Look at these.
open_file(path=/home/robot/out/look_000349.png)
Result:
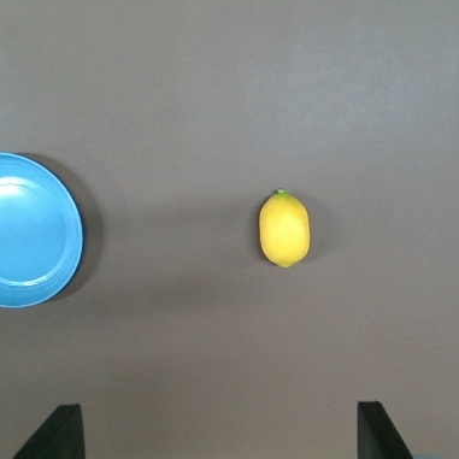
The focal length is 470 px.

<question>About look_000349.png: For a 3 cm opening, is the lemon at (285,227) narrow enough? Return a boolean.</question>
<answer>false</answer>
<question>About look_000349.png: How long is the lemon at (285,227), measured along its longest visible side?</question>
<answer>9.2 cm</answer>
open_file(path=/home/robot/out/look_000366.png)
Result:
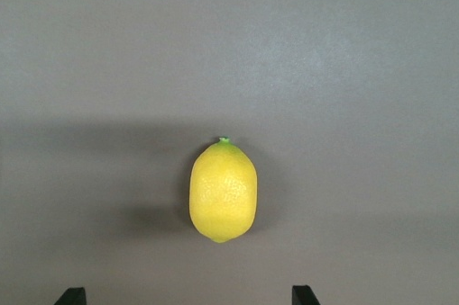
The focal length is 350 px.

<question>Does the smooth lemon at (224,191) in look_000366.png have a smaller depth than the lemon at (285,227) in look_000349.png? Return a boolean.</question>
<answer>true</answer>
